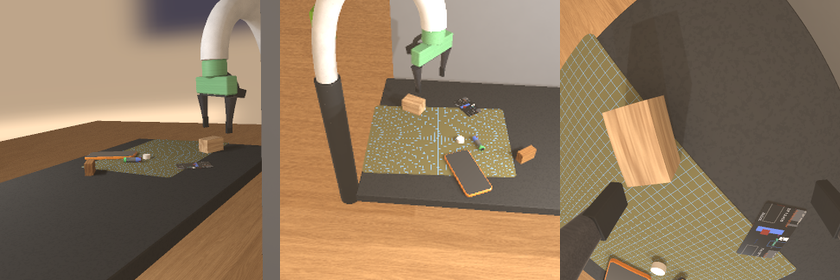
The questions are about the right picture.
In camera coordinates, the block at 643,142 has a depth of 13.0 cm.
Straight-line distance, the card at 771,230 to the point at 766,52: 18.5 cm.
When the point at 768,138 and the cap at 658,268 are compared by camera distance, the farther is the cap at 658,268.
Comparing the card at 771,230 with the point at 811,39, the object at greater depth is the card at 771,230.
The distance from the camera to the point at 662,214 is 19.5 cm.
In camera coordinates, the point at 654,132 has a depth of 12.6 cm.
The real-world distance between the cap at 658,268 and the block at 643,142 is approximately 19.5 cm.
